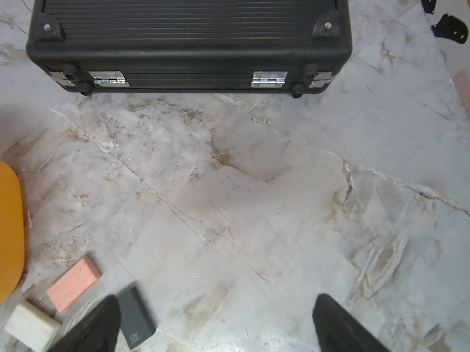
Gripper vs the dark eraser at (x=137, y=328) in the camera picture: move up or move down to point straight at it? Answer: down
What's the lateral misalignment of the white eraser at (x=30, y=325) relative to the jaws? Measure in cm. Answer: left by 17.8 cm
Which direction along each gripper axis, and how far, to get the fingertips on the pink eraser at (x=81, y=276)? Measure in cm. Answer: left by 13.3 cm, down by 8.2 cm and forward by 8.8 cm
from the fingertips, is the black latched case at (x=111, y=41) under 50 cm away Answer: yes
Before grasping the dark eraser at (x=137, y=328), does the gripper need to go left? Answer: yes
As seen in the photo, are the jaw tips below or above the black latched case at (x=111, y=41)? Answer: below
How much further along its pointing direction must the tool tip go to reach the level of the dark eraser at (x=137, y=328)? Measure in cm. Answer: 6.1 cm
